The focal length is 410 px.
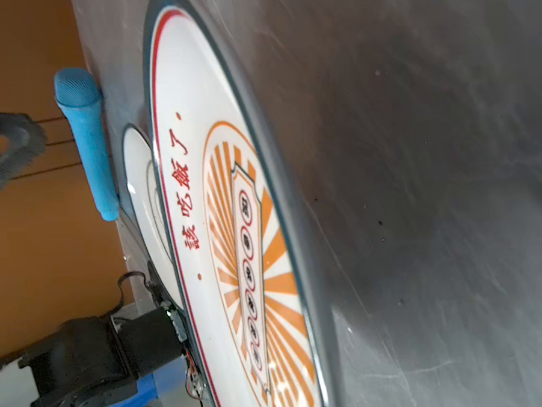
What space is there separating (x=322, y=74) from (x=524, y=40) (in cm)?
8.6

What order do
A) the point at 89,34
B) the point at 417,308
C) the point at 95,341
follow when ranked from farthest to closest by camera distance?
the point at 89,34 > the point at 95,341 > the point at 417,308

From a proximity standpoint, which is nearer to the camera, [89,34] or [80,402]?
[80,402]

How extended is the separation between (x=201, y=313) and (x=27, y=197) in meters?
0.565

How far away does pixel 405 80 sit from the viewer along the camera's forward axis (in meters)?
0.130

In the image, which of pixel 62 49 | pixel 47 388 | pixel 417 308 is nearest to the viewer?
pixel 417 308

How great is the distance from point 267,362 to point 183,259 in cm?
9.2

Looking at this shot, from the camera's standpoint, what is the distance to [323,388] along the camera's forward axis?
7.3 centimetres

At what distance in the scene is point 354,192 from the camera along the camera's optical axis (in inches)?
6.70

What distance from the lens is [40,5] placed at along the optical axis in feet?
1.856

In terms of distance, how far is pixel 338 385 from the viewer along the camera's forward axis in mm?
74

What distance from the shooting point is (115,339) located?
49.2 cm

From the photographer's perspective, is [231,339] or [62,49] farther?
[62,49]

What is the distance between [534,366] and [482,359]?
20 mm

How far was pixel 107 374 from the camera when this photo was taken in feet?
1.467

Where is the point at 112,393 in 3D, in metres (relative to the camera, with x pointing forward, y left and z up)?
(0.455, 0.157, -0.184)

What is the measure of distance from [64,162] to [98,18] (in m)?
0.294

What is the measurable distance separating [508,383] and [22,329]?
0.835 m

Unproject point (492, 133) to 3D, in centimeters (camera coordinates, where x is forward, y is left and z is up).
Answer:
(10.8, -6.4, 1.9)

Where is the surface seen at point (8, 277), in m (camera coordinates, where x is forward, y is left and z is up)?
(0.728, 0.404, -0.110)

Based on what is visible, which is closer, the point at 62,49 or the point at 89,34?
the point at 89,34

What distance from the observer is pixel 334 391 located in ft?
0.240

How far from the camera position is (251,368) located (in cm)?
18.1
